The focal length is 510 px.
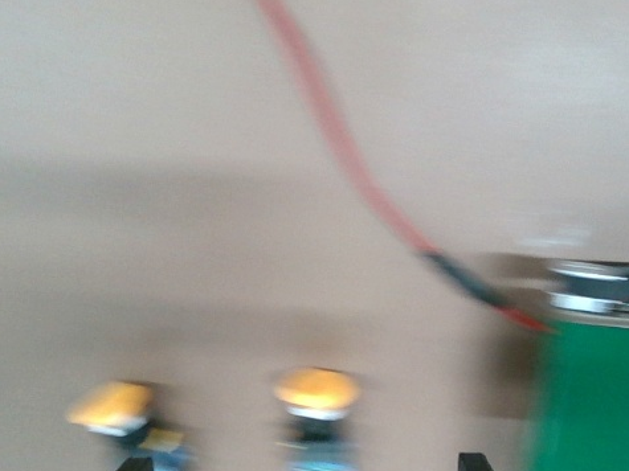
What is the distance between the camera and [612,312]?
10.25 inches

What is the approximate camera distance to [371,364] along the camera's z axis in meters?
0.340

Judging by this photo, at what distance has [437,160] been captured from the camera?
1.017 ft

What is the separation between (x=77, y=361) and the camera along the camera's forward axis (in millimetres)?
349

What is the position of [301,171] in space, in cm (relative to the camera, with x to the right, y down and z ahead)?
(-0.8, -3.8, 31.6)

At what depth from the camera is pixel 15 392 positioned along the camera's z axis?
0.356 metres

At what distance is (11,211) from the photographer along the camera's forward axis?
0.329 metres

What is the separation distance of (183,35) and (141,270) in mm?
144

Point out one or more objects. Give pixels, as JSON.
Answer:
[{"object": "red wire", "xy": [338, 148]}]

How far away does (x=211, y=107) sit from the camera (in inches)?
12.23

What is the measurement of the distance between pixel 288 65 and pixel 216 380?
8.19 inches

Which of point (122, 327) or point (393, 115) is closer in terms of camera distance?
point (393, 115)

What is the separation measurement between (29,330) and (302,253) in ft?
0.623

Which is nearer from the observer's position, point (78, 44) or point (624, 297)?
point (624, 297)

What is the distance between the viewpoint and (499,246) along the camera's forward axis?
31.9 cm

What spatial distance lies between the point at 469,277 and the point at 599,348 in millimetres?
88

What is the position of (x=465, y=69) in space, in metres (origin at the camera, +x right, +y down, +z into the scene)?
(0.087, -0.096, 0.299)
